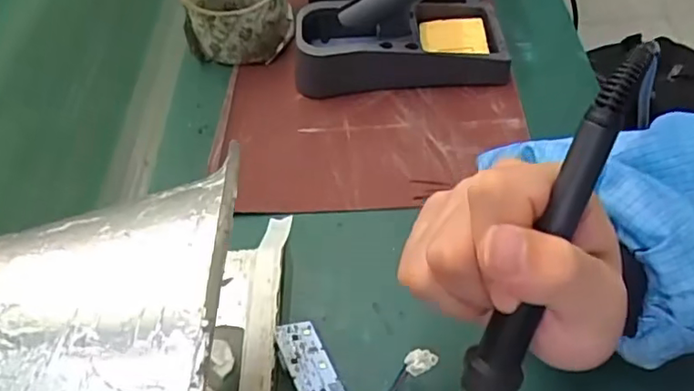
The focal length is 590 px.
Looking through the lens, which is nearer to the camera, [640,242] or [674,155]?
[640,242]

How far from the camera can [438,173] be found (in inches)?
16.54

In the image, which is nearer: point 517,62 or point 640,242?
point 640,242

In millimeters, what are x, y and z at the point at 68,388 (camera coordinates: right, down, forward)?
(-78, 54, 176)

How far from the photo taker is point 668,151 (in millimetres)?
311

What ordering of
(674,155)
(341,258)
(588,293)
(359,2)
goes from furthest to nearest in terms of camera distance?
(359,2)
(341,258)
(674,155)
(588,293)

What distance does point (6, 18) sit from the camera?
22.87 inches

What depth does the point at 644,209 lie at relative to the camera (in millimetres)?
258

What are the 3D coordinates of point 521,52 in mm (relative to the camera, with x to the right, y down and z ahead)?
(151, -124, 491)

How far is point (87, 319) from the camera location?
0.190 meters

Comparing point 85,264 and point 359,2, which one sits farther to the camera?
point 359,2

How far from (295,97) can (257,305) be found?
18.5 centimetres

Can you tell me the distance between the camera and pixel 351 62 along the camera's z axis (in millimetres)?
450

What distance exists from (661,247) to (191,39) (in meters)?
0.401

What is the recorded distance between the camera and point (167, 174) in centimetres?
43.5

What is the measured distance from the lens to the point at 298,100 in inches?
18.57

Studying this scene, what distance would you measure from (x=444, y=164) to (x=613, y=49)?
667mm

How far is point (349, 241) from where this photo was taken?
38.9cm

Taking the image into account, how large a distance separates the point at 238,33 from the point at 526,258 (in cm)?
36.4

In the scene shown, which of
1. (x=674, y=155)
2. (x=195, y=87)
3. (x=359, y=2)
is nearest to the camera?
(x=674, y=155)

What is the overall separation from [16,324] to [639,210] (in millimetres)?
246

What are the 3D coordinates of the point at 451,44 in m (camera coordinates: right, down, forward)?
(0.087, -0.125, 0.474)

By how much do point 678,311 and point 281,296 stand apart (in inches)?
8.52
